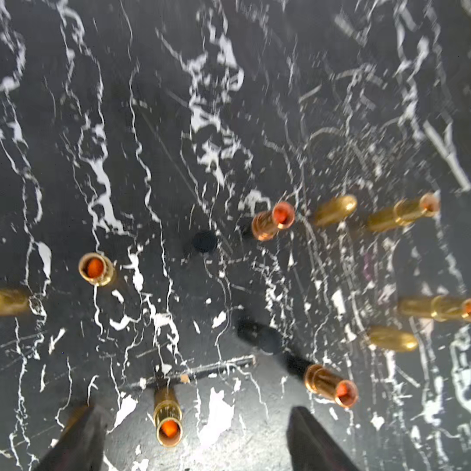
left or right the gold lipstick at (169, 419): Left.
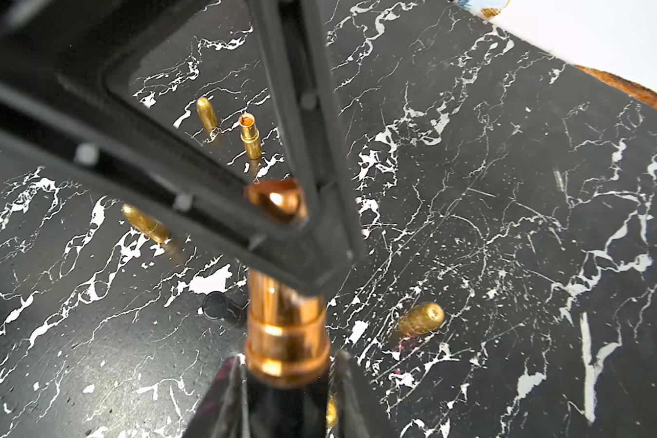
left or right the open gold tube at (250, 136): Left.
